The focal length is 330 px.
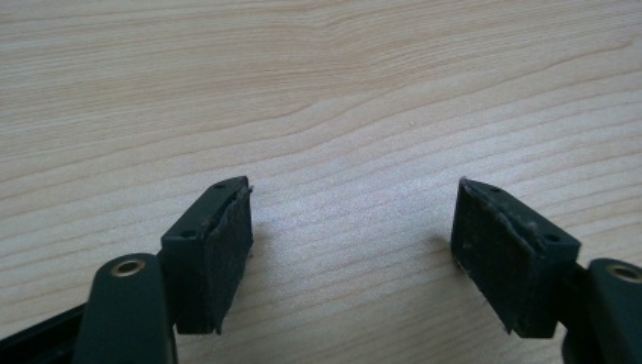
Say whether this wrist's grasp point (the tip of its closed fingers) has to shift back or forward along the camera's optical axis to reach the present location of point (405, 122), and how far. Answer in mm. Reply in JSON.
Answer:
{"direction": "forward", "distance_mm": 25}

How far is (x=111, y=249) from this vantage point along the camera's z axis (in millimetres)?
111

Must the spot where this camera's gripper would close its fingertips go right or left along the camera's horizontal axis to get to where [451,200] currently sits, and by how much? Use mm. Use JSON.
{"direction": "right", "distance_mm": 39}

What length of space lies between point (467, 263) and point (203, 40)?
15.0 cm

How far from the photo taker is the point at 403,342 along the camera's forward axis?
10.0 cm

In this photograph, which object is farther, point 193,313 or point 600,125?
point 600,125

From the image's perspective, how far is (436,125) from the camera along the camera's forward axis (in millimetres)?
138

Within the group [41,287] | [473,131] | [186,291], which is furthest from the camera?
[473,131]

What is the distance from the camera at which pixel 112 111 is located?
138 mm

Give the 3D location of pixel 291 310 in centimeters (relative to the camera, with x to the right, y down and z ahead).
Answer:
(-0.9, 4.0, 10.3)

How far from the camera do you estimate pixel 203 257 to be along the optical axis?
0.220 ft

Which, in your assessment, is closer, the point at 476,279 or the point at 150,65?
the point at 476,279

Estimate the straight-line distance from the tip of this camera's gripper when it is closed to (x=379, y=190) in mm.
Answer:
16

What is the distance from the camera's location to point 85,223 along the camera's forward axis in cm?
11.5

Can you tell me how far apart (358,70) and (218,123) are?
0.220 ft

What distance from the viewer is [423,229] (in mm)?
116

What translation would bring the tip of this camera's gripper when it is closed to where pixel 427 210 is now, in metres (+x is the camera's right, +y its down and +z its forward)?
(0.029, 0.003, 0.006)

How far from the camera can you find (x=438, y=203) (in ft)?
0.398

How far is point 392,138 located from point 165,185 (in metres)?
0.090

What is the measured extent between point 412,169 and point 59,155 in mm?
138

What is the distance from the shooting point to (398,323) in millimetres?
102

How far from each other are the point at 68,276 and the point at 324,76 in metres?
0.123

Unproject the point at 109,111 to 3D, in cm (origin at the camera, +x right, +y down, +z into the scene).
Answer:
(-8.9, -3.0, 13.8)

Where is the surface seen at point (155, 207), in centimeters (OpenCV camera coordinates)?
(-6.0, 0.9, 11.8)

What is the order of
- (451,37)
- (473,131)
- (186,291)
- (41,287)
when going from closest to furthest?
(186,291)
(41,287)
(473,131)
(451,37)

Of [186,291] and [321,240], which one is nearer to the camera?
[186,291]

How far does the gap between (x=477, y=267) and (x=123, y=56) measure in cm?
17.0
